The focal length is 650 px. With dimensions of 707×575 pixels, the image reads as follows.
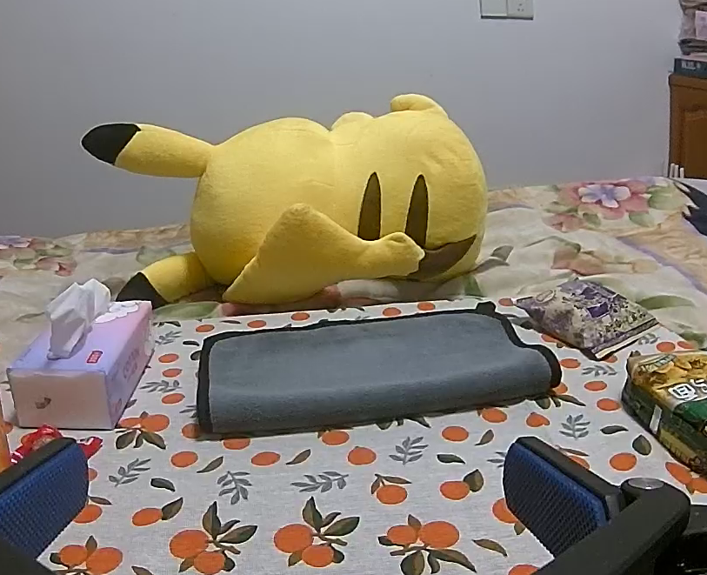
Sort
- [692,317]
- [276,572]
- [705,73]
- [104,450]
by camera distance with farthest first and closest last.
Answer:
1. [705,73]
2. [692,317]
3. [104,450]
4. [276,572]

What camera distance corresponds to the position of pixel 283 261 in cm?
73.3

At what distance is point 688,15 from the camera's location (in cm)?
180.6

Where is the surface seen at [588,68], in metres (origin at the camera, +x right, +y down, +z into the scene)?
(0.756, -0.692, 1.885)

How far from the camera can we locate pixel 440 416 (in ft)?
1.69

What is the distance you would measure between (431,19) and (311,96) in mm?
426

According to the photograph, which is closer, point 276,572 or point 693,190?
point 276,572

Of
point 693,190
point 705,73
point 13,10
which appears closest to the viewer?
point 693,190

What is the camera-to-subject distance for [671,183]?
1.18m

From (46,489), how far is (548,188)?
47.53 inches

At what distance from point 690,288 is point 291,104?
1.30 metres

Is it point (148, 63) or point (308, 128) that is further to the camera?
point (148, 63)

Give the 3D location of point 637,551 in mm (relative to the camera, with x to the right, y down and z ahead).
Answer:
(39, 35, 76)

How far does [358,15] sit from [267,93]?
350 mm

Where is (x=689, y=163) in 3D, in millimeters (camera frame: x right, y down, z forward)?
(1112, -404, 1905)

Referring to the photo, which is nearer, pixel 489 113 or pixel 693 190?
pixel 693 190

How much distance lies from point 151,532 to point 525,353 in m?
0.34

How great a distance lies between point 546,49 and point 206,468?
1.79m

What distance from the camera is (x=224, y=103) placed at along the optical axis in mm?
1777

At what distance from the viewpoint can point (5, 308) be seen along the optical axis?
0.78 m

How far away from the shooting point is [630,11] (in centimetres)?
183.7

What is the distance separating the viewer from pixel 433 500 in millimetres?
413

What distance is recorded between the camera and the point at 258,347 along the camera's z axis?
0.62 m
